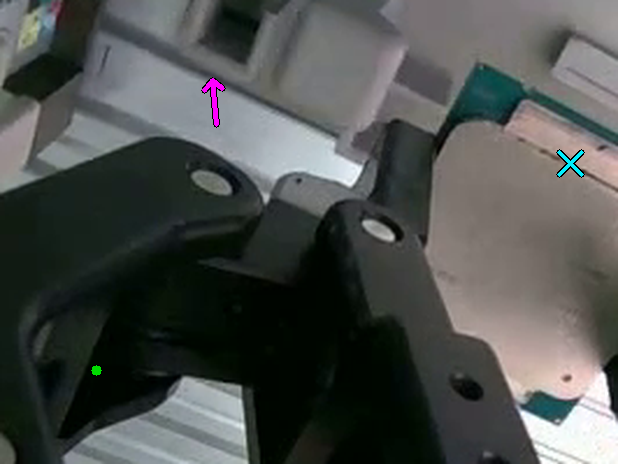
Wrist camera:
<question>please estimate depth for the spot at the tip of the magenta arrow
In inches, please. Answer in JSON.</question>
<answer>{"result_in": 16.4}</answer>
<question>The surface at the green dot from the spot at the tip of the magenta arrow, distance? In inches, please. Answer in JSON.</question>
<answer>{"result_in": 12.7}</answer>
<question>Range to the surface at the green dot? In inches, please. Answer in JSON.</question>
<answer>{"result_in": 4.1}</answer>
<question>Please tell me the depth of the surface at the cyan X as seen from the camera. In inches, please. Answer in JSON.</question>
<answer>{"result_in": 5.4}</answer>
